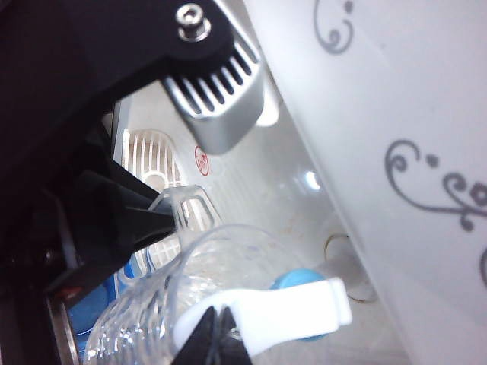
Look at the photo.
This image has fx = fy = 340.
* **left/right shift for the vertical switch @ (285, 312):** right 2.0 centimetres
